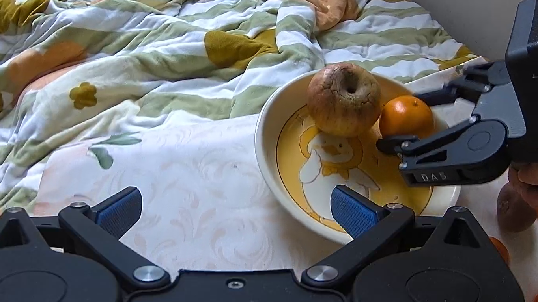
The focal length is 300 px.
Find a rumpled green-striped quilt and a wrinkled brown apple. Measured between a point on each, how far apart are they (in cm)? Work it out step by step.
Rumpled green-striped quilt: pixel (157, 52), depth ≈ 65.1 cm
Wrinkled brown apple: pixel (344, 99), depth ≈ 23.6 cm
Gap in the image plane ≈ 30.8 cm
Depth gap = 65.1 − 23.6 = 41.5 cm
Straight-line distance = √(gap in the image plane² + depth gap²) = √(30.8² + 41.5²) = 51.7 cm
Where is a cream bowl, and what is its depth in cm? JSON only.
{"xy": [267, 162], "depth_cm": 23.3}
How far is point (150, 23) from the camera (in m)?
0.75
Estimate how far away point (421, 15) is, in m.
0.76
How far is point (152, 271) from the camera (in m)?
0.06
